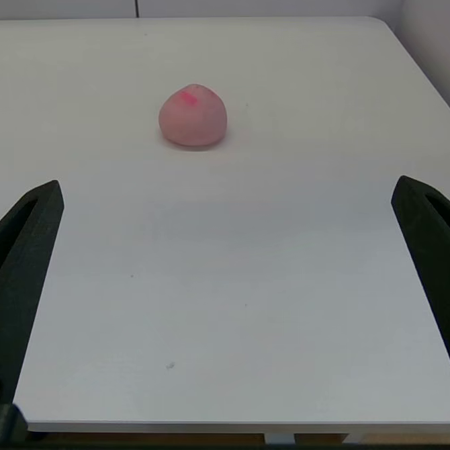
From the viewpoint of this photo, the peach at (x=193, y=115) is 394 mm away.
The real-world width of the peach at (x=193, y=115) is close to 65 mm.
